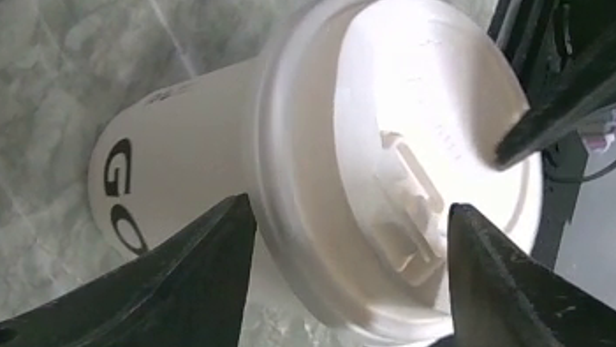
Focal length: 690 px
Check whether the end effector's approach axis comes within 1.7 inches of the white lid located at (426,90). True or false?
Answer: True.
